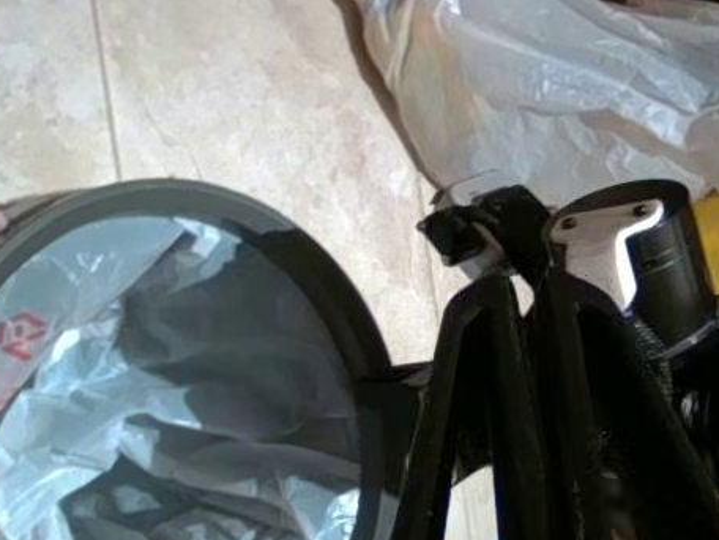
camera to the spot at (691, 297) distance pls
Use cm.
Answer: 35.3 centimeters.
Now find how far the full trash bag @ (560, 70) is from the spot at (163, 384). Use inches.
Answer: 18.3 inches.
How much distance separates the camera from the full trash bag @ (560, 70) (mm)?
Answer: 860 millimeters.
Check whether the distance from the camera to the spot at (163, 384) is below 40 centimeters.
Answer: No.
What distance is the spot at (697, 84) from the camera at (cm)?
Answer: 85.0 centimeters.
